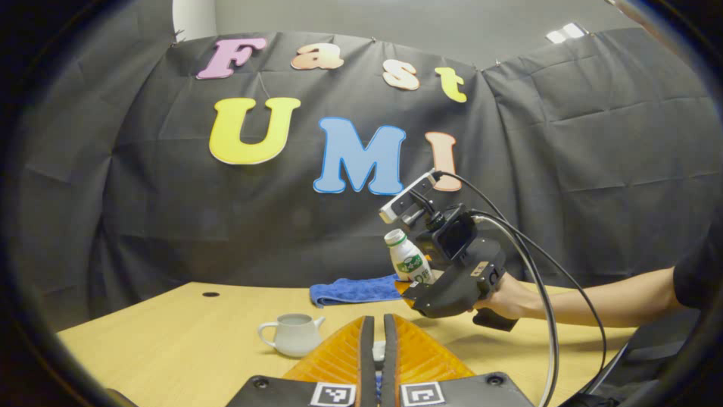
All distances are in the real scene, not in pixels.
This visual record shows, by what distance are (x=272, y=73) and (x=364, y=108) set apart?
1.566 feet

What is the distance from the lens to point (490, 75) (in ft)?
3.94

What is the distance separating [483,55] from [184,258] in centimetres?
222.4

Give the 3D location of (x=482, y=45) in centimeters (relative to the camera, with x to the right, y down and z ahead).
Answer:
(91.0, -143.2, 135.3)

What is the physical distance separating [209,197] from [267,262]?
13.29 inches

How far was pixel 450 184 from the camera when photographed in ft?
3.37

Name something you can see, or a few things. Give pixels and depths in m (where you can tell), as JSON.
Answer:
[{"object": "bottle", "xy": [407, 257]}, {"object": "small white teapot", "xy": [292, 333], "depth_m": 0.347}, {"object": "wooden table", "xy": [193, 342]}, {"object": "teapot lid", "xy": [379, 350]}, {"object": "folded blue cloth", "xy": [356, 289], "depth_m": 0.705}]

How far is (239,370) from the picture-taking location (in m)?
0.27

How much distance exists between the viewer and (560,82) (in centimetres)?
76.1

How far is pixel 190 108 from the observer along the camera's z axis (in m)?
0.77

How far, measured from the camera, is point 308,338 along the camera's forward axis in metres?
0.35

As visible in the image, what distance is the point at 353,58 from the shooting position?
1.04 metres

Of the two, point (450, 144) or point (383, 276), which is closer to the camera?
point (383, 276)

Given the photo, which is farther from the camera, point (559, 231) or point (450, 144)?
point (450, 144)

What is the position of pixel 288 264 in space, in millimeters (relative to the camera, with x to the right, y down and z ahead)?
(-258, 236, 802)

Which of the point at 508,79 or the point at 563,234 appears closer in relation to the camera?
the point at 563,234

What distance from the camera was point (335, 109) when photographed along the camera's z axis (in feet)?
3.10

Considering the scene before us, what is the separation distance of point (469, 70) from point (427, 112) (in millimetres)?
642
